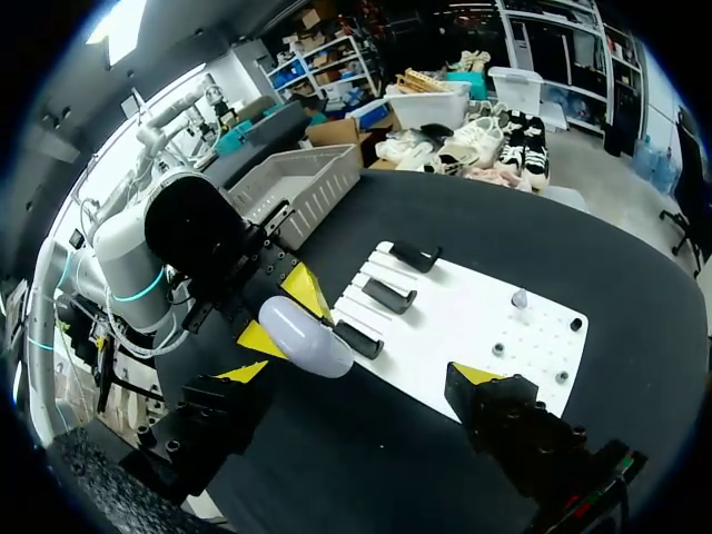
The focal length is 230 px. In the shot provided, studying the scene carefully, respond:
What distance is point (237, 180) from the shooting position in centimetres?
105.4

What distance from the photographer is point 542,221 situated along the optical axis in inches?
10.30

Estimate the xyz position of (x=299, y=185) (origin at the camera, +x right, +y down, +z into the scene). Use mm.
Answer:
(-160, -247, 565)

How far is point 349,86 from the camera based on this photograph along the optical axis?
2665mm

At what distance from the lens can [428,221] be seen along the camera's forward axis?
337mm

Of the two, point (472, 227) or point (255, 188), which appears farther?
point (255, 188)

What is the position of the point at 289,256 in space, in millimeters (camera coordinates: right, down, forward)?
(-46, -15, 147)

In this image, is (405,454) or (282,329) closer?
(282,329)

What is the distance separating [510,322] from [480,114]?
3.689 feet

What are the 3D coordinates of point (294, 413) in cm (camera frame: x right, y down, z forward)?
(-8.2, 16.5, 24.7)

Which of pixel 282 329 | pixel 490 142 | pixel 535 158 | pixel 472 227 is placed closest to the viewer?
pixel 282 329

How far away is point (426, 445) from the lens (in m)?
0.181

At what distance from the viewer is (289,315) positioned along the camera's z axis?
0.357ft

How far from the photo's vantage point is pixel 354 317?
0.283 m

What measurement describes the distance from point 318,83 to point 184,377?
13.869ft

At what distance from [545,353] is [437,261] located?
0.562ft

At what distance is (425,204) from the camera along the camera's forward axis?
1.186 ft

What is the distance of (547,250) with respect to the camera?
0.779ft

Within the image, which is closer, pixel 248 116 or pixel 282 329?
pixel 282 329

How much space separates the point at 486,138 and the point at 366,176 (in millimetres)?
603

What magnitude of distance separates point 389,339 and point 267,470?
0.780 ft

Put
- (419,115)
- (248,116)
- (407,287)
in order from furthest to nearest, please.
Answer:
1. (248,116)
2. (419,115)
3. (407,287)

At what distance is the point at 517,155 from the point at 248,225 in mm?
861
